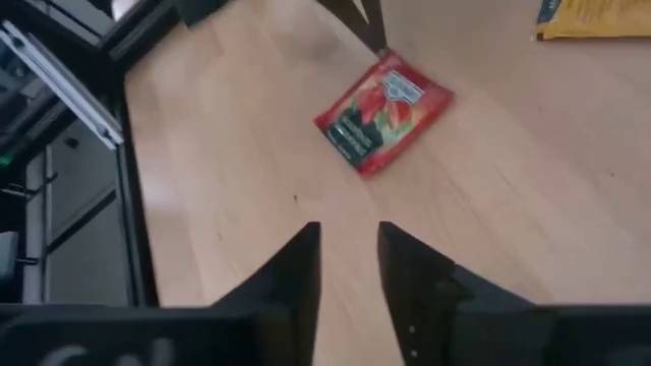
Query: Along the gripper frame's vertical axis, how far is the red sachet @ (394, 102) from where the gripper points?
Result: up by 1.1 inches
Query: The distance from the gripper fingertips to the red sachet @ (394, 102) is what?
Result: 5.4 inches
